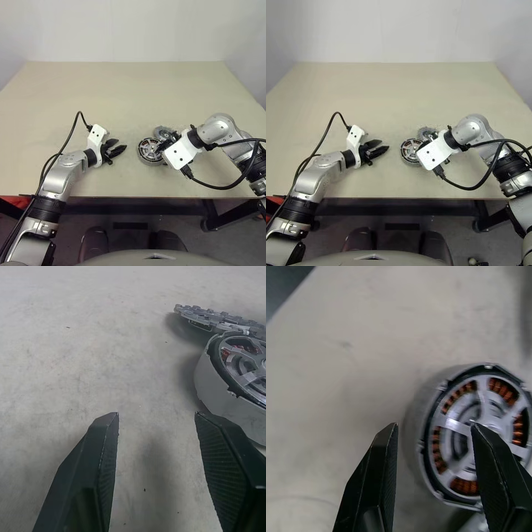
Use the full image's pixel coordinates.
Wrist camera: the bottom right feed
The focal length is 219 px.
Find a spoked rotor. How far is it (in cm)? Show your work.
Position in the image: (459, 427)
Edges: (421, 476), (522, 382)
Span in the image = √((522 − 421)² + (476 − 382)²) = 138 px
True span ≈ 8.4 cm
Depth = focal length × true span / span in the image = 219 × 8.4 / 138 = 13.3 cm
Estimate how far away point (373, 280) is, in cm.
12.5
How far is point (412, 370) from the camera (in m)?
0.139
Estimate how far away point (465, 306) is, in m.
0.153
